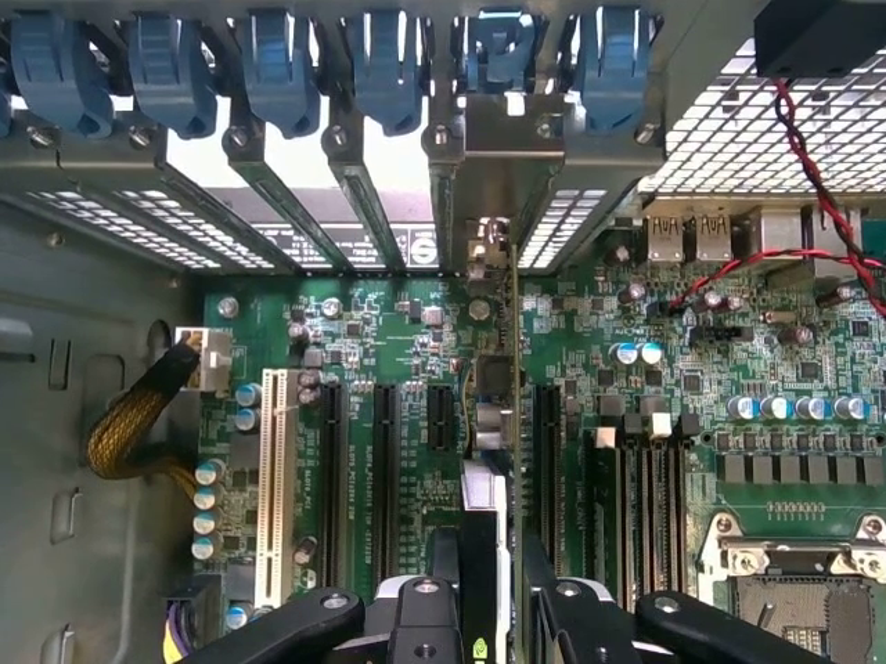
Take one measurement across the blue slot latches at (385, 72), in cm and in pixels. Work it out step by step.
Physical span ≈ 1.2 cm
Endpoints: (354, 75), (420, 70)
Span in the image = √((420 - 354)² + (75 - 70)²) = 66 px
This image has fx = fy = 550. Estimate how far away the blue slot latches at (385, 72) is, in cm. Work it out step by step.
Depth = focal length · physical span / span in the image = 550 · 1.2 / 66 = 10.0 cm
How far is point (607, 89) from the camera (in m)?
0.10
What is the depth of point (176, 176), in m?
0.12
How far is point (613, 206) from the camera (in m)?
0.14
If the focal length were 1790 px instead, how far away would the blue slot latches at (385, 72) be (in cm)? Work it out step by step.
Depth = focal length · physical span / span in the image = 1790 · 1.2 / 66 = 32.5 cm
